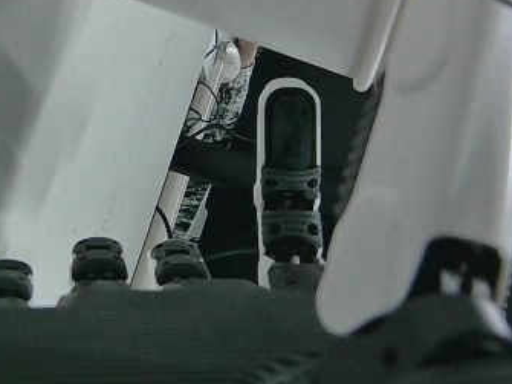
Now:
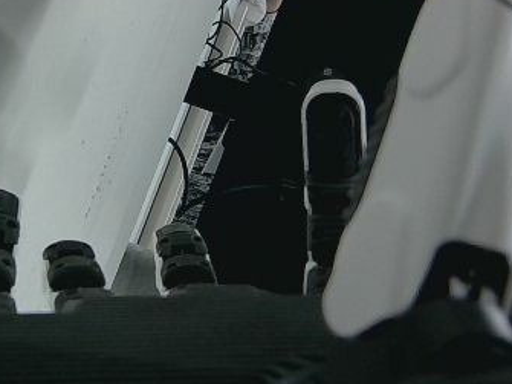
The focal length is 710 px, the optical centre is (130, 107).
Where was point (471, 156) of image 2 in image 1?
moved
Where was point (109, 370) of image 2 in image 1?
on the gripper
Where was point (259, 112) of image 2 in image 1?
[241, 178]
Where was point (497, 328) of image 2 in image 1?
on the gripper
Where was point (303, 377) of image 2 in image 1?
on the gripper
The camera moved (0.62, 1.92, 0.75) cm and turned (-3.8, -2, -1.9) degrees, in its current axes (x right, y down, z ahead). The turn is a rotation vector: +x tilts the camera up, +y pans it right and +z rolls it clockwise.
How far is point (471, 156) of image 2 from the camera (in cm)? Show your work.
Same point in image 1: it moved, so can't triangulate
Estimated depth ≈ 7.8 cm
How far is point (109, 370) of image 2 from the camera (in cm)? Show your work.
Same point in image 1: it moves with the camera, so can't triangulate
Estimated depth ≈ 8.4 cm
